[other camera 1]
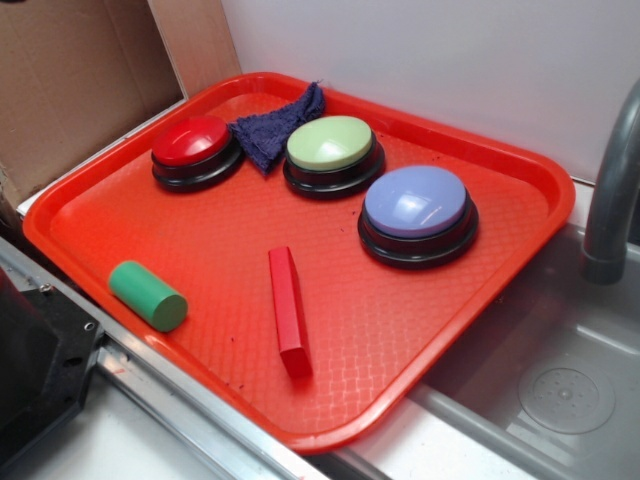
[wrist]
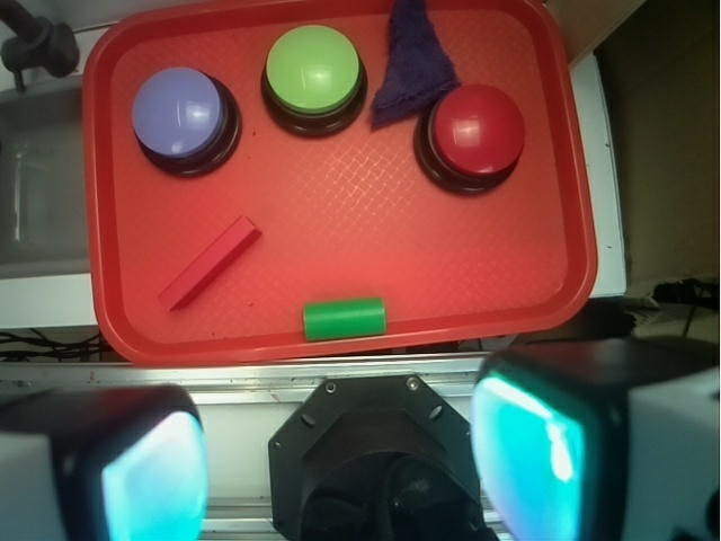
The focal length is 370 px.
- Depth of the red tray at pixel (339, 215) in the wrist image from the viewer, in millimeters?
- 304 mm
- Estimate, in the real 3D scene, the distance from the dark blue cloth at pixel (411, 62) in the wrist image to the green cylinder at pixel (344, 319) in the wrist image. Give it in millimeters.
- 211 mm
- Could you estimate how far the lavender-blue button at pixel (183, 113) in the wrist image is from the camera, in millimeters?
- 272 mm
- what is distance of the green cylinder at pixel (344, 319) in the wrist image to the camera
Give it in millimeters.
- 274 mm
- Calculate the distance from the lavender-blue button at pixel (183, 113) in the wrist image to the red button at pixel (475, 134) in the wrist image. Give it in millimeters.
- 220 mm
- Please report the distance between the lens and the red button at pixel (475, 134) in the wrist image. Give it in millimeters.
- 273 mm
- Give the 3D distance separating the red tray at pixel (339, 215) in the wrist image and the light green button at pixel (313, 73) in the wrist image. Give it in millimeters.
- 108 mm
